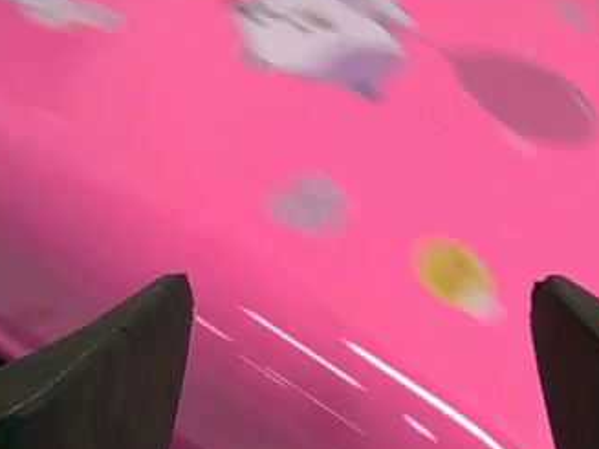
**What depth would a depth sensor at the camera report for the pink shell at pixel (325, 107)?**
Approx. 0.293 m

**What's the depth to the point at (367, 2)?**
Approx. 0.370 m

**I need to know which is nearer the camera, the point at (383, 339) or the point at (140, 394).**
The point at (140, 394)

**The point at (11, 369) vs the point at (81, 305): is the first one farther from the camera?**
No

